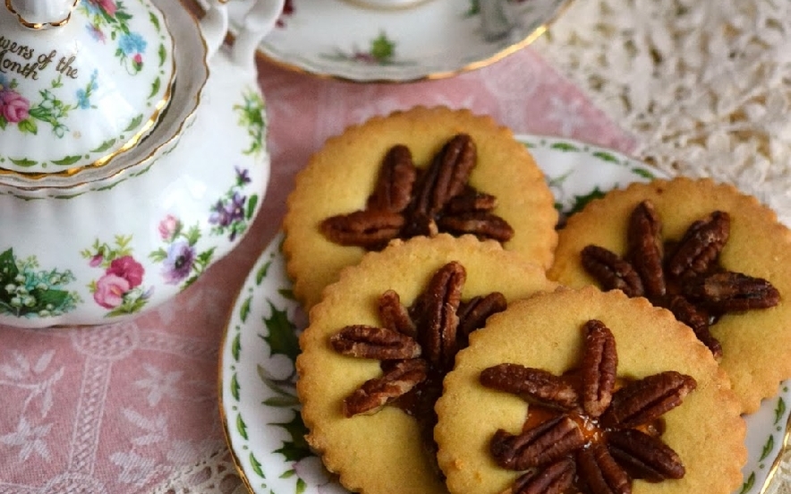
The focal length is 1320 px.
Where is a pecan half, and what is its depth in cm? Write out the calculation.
Pixel: (441, 314)
Edges: (436, 366), (448, 262)
Size in pixels = sqrt((448 - 436)^2 + (366 - 262)^2) = 105 px
Real size ≈ 2.7 cm
Distance = focal length * real size / size in pixels = 1320 * 2.7 / 105 = 33.9 cm
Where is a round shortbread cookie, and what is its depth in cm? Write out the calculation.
Pixel: (423, 139)
Edges: (286, 214), (536, 166)
Size in pixels = sqrt((536 - 286)^2 + (214 - 166)^2) = 255 px
Real size ≈ 7.3 cm
Distance = focal length * real size / size in pixels = 1320 * 7.3 / 255 = 37.8 cm
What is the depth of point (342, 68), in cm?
41.5
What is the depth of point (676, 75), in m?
0.427
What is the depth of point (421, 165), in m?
0.381
